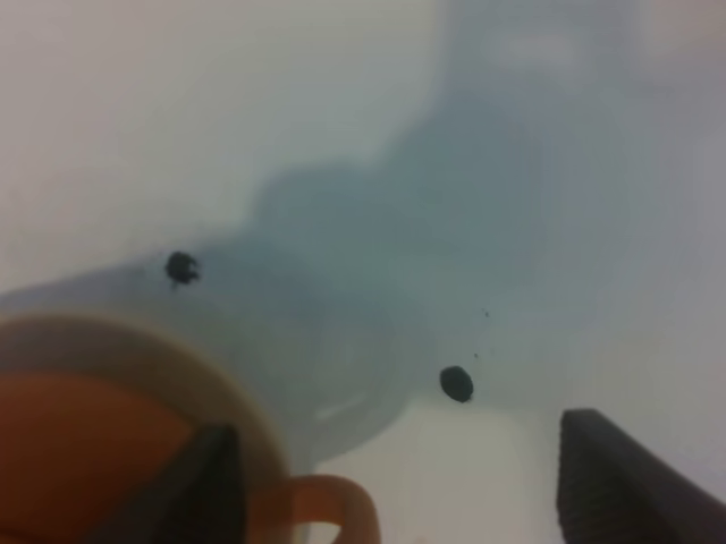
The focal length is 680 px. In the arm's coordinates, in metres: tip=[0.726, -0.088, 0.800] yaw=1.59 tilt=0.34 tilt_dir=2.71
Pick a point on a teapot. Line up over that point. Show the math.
Teapot: pixel (68, 455)
Where the gripper would land: (345, 379)
Error right in the picture ≈ -0.062 m
Error up in the picture ≈ -0.010 m
Picture right, in the arm's axes = (cos(yaw), sin(yaw)) = (cos(1.59), sin(1.59)) = (-0.019, 1.000)
Picture up, in the arm's axes = (-sin(yaw), cos(yaw)) = (-1.000, -0.019)
Move = error right × picture right + error up × picture up = -0.062 × (-0.019, 1.000) + (-0.010) × (-1.000, -0.019) = (0.011, -0.062) m
Target = tip + move = (0.726, -0.088) + (0.011, -0.062) = (0.737, -0.150) m
Distance to move = √(0.011² + (-0.062)²) = 0.063 m
Lined up before the move (within 0.02 m)? 0.063 ≥ 0.02, so no
